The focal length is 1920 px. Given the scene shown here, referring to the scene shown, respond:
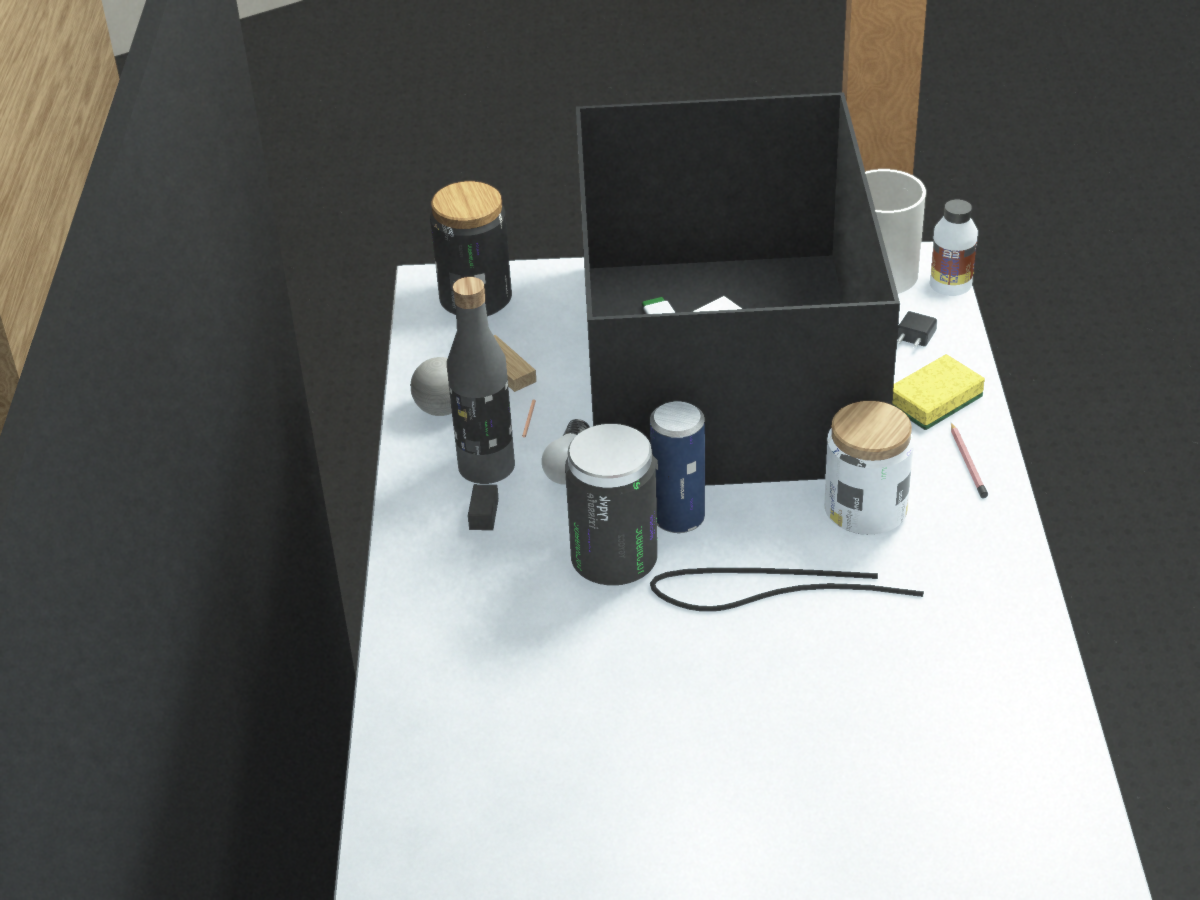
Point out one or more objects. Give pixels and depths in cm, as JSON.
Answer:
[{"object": "jar", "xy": [868, 467], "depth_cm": 185.1}, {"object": "block", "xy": [483, 507], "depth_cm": 193.5}]

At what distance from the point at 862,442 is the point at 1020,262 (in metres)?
2.023

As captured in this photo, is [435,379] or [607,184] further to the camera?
[607,184]

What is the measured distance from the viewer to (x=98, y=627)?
1426 millimetres

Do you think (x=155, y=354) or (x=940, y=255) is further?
(x=940, y=255)

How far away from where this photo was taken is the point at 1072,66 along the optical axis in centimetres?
432.7

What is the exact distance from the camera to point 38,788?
126.4cm

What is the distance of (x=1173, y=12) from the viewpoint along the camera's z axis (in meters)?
4.499

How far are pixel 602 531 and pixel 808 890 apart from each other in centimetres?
40.5

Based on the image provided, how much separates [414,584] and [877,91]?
73.22 inches

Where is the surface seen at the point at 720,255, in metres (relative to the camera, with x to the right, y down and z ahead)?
(0.143, -0.230, 2.275)

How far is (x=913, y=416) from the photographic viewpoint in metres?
2.038

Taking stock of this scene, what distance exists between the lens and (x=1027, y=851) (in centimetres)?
161.4

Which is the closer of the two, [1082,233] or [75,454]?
[75,454]

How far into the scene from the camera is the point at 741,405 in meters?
1.913

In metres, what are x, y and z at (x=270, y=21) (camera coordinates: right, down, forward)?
(-0.796, -1.035, 4.635)

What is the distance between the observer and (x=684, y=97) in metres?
4.287

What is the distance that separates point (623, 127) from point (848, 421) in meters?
0.488
